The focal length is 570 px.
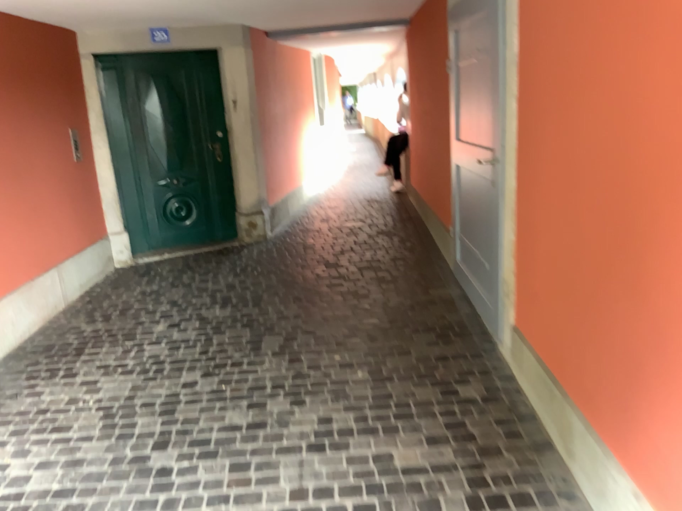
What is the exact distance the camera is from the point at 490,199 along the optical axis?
331cm

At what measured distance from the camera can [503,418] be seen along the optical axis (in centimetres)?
259

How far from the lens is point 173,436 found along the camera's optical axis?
2.62 meters

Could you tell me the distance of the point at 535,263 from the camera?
257cm

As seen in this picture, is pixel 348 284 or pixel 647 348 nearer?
pixel 647 348

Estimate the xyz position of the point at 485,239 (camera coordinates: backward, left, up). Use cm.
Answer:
(-342, -90, 10)

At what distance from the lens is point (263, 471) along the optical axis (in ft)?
7.66

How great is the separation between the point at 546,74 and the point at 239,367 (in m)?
2.18

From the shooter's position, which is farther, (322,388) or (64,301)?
(64,301)

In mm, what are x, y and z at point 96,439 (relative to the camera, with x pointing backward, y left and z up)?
(-2643, 1107, -849)

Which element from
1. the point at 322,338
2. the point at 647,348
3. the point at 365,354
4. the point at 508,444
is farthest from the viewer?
the point at 322,338

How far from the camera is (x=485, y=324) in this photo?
358cm

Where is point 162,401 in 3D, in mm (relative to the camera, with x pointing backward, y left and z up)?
(-2936, 887, -752)

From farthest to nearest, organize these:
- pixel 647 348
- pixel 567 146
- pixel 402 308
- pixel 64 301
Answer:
1. pixel 64 301
2. pixel 402 308
3. pixel 567 146
4. pixel 647 348

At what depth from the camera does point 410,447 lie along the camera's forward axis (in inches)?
95.6

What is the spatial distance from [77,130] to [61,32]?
0.77m

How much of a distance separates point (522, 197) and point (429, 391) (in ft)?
3.47

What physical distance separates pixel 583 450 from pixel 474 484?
0.42m

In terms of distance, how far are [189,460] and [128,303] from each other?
7.69ft

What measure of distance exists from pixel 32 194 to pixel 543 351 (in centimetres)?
344

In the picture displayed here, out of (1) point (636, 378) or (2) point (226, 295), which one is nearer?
(1) point (636, 378)

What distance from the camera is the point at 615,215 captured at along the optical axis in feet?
5.76

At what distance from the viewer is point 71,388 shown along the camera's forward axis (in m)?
3.16
